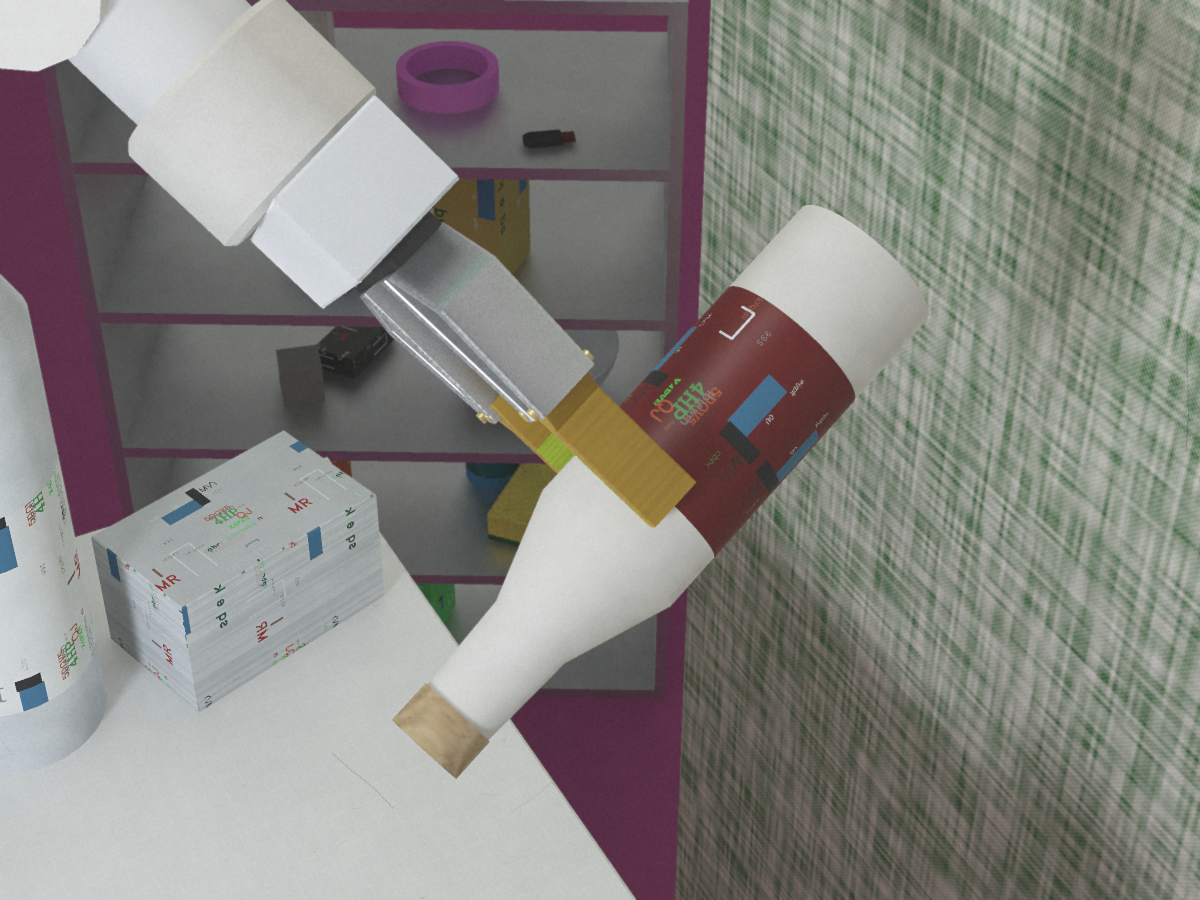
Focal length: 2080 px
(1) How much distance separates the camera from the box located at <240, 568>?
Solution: about 1.013 m
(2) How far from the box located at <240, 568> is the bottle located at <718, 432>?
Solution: about 0.382 m
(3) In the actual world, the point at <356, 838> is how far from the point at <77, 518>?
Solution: about 1.575 m
